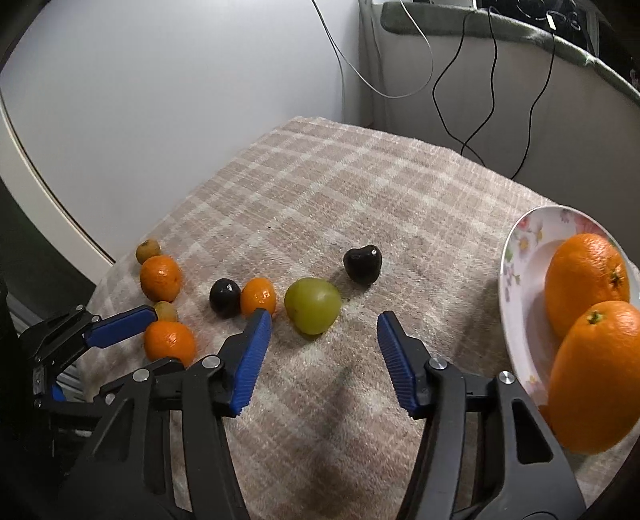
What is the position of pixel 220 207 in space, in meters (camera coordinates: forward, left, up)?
(0.240, 0.106, 0.047)

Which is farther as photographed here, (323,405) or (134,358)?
(134,358)

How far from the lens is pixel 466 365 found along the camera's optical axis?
4.54 inches

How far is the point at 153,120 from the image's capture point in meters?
0.212

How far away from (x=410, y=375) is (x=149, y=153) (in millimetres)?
332

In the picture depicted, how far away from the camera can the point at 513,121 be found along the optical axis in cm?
31.1

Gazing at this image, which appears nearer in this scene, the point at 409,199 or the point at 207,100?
the point at 409,199

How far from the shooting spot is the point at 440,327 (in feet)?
0.438

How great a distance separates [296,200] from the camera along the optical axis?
22.4cm

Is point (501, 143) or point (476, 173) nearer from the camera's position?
point (476, 173)

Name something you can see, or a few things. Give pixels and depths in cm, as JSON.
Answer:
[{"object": "glossy dark heart-shaped fruit", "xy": [363, 264], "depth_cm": 15.2}, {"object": "white plate", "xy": [520, 288], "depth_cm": 11.4}, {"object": "small orange fruit", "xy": [258, 297], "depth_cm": 14.9}, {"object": "plaid woven cloth", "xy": [360, 192], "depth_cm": 21.5}, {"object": "smooth green plum", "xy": [313, 305], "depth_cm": 13.6}]

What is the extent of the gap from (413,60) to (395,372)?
0.542 meters

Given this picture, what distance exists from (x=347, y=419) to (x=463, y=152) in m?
0.529

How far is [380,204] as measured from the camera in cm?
20.2

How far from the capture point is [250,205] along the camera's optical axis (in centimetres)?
23.1

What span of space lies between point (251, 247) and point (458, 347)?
0.554 feet

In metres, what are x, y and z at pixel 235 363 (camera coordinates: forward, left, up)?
(0.077, 0.030, -0.039)

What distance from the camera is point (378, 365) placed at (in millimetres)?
128
